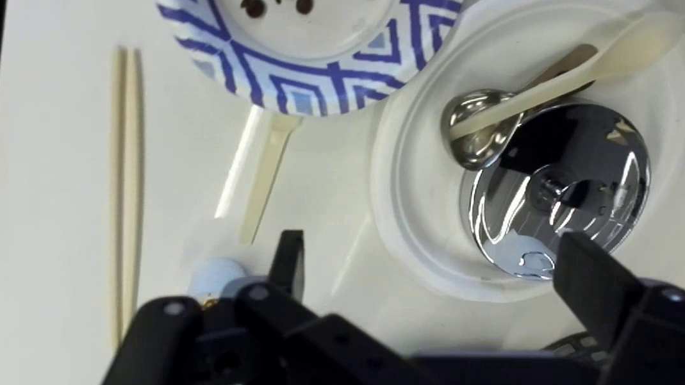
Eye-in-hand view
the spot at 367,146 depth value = 291 millimetres.
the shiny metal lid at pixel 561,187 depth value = 302 millimetres.
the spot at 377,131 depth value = 288 millimetres.
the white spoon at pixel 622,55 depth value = 284 millimetres.
